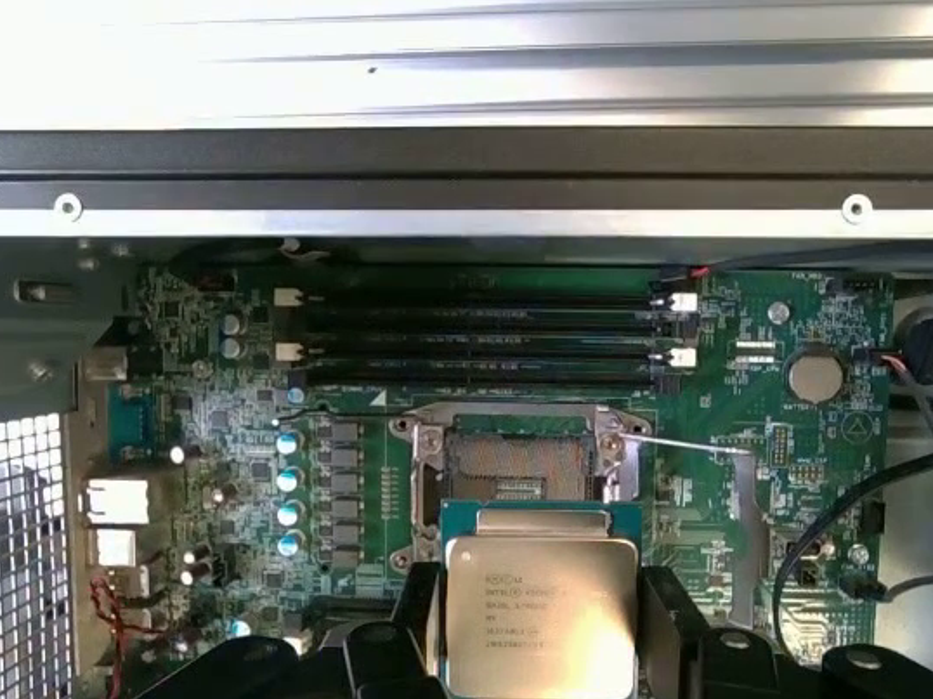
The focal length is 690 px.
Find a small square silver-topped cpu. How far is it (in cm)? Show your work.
Position in the image: (541, 607)
Endpoints: (446, 619), (633, 619)
Size in pixels = 633 - 446 = 187 px
Real size ≈ 3.9 cm
Depth = focal length × real size / size in pixels = 690 × 3.9 / 187 = 14.4 cm
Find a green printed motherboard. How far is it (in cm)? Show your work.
Position in the image: (293, 378)
Endpoints: (113, 459), (885, 446)
Size in pixels = √((885 - 113)² + (459 - 446)²) = 772 px
Real size ≈ 30.9 cm
Depth = focal length × real size / size in pixels = 690 × 30.9 / 772 = 27.6 cm
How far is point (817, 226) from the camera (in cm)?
11.6
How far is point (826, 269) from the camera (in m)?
0.264
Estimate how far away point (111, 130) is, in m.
0.121
